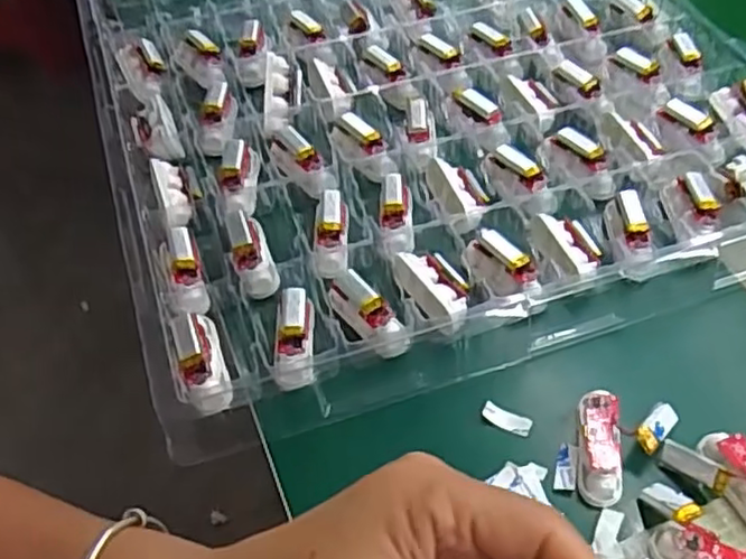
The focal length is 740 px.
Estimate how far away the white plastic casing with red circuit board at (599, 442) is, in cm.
37.7
